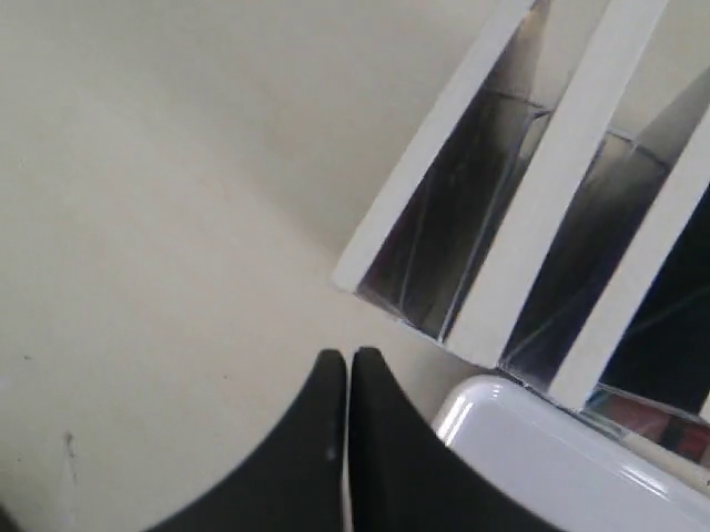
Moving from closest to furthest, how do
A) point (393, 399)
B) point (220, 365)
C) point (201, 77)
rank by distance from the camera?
1. point (393, 399)
2. point (220, 365)
3. point (201, 77)

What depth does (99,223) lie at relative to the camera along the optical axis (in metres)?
0.45

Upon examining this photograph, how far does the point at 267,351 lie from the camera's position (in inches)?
15.96

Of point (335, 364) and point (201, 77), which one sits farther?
point (201, 77)

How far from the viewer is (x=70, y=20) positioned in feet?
1.63

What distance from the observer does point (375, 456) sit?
0.256 ft

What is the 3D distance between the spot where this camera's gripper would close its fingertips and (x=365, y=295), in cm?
8.4

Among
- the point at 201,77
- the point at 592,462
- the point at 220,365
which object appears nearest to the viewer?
the point at 592,462

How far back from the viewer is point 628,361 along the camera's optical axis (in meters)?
0.25

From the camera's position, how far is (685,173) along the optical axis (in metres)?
0.18

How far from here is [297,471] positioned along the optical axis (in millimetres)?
72

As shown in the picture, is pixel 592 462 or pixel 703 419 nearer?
pixel 703 419

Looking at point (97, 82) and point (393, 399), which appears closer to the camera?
point (393, 399)

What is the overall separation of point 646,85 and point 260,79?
11.53 inches

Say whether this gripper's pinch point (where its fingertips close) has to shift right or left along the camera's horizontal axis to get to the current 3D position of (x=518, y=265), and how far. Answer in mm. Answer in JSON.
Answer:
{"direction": "right", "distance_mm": 56}

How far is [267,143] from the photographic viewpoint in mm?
439

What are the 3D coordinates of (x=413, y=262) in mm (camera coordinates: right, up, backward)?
(27, -9, -248)

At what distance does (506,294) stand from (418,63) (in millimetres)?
295

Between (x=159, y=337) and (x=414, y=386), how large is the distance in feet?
0.65

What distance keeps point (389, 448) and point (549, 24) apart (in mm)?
419

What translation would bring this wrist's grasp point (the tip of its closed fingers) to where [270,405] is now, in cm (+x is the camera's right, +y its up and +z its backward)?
(-6.0, -8.6, -27.7)

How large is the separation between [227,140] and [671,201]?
0.34 meters

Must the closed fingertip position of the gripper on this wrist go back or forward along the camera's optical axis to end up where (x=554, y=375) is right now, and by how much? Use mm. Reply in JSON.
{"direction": "forward", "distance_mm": 54}

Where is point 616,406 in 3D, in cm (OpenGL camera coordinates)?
(13.2, -8.2, -27.7)

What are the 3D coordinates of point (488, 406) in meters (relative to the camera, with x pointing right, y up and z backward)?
(0.090, -0.109, -0.365)

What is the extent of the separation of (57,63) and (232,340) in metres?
0.30

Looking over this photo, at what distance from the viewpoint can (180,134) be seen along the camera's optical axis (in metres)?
0.45
